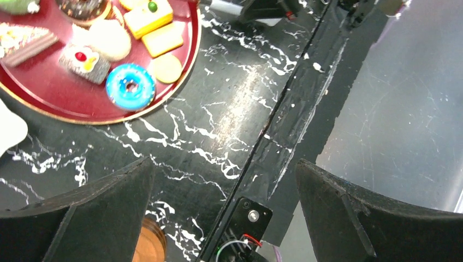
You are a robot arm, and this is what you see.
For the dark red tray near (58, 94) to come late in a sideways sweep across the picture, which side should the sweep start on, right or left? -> Right
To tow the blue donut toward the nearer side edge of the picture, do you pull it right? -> No
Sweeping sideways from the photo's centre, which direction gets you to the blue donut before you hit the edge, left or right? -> Left
